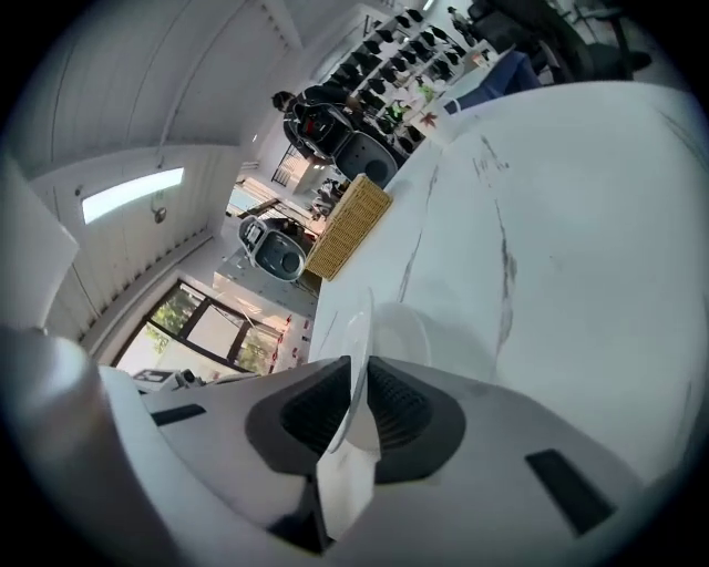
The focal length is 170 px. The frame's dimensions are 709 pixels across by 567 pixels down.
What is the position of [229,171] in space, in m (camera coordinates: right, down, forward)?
(-2.299, -1.933, 2.288)

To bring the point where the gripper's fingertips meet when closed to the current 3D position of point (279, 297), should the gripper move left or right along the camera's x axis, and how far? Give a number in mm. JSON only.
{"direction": "left", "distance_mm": 1298}

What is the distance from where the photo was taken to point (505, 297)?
0.10 meters

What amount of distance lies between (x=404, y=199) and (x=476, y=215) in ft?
0.71

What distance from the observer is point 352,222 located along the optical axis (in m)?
0.42

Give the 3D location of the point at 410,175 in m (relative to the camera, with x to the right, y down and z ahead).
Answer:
(0.140, -0.271, 0.393)

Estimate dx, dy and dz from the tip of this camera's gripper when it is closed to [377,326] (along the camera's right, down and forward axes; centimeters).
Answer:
(3.3, 1.0, 10.9)

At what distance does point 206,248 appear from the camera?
263.9 centimetres

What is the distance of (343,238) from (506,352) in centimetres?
41.4

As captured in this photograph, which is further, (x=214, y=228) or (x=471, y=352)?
(x=214, y=228)

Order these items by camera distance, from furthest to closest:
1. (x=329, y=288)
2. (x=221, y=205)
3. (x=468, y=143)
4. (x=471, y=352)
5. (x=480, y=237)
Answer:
(x=221, y=205)
(x=329, y=288)
(x=468, y=143)
(x=480, y=237)
(x=471, y=352)

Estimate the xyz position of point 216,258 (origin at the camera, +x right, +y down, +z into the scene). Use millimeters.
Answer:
(-2727, -378, 2686)

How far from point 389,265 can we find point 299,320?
2.82m

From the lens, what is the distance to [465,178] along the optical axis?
0.20 metres

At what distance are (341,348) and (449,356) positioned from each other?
16.7 cm

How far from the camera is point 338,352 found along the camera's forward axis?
0.27 meters

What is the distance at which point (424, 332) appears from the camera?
155 mm

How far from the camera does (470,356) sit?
0.11 m

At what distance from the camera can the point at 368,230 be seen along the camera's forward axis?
0.44 m

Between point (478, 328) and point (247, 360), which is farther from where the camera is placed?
point (247, 360)

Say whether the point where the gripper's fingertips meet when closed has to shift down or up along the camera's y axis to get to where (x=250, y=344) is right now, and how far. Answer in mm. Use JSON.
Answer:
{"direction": "down", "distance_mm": 1124}

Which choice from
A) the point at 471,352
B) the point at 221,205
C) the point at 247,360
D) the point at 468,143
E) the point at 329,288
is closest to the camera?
the point at 471,352

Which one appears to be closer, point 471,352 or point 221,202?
point 471,352

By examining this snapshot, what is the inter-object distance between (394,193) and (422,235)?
25.2cm

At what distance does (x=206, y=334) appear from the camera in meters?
2.10

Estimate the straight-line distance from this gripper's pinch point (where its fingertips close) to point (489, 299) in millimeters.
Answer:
120

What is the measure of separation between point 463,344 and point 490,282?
0.06 meters
